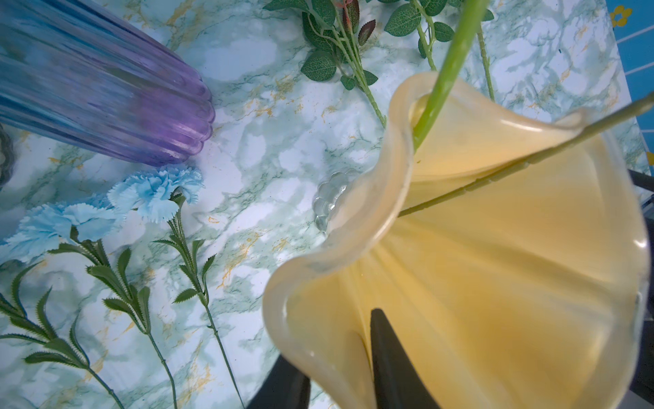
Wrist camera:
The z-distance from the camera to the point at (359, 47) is 11.3 in.
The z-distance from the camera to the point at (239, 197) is 10.6 in.
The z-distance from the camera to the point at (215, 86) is 10.1 in.
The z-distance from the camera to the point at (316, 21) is 10.5 in.
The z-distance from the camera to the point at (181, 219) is 10.1 in.
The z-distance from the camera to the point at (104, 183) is 9.5 in.
